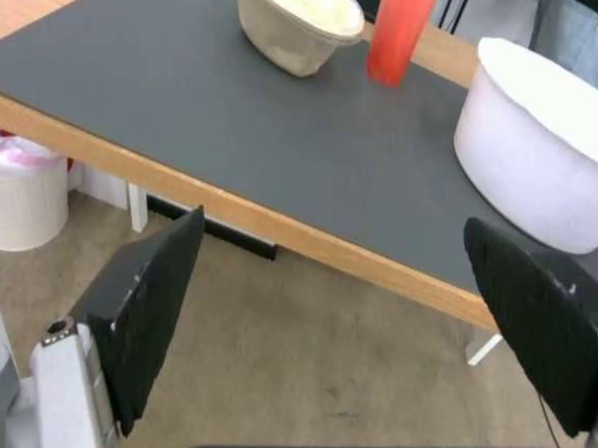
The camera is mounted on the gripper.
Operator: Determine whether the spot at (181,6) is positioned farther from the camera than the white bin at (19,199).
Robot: No.
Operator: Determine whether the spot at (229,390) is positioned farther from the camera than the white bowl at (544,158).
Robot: Yes.
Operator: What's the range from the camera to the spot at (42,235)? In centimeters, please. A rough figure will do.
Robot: About 100 centimeters.
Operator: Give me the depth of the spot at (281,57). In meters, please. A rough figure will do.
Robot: 0.38 meters from the camera.
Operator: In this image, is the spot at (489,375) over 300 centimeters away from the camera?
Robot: No.
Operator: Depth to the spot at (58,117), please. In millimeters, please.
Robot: The camera is 254 millimeters from the spot at (58,117).
